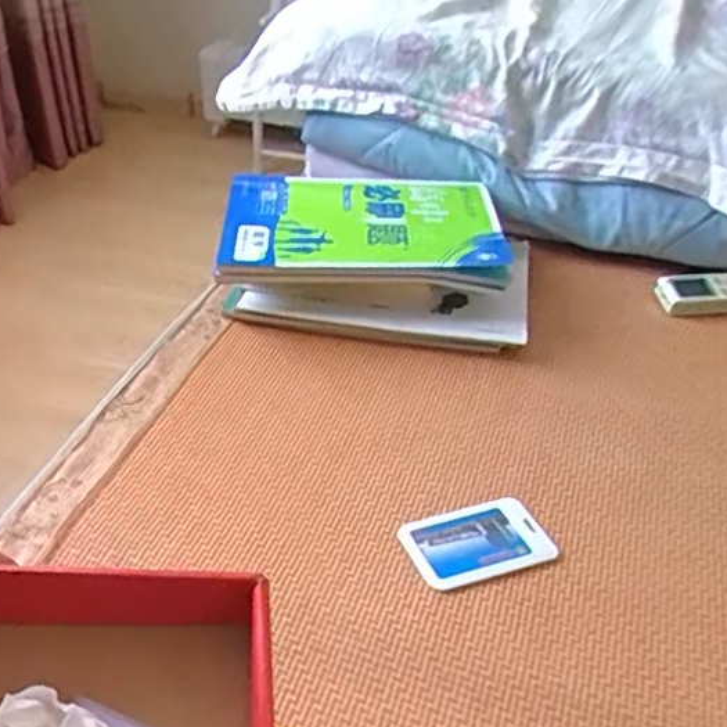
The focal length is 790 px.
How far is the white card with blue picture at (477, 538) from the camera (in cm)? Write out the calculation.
Endpoints: (412, 563), (541, 526)
True span ≈ 10.4 cm
Span in the image = √((541 − 412)² + (563 − 526)²) = 134 px
Depth = focal length × true span ÷ span in the image = 790 × 10.4 ÷ 134 = 61.3 cm
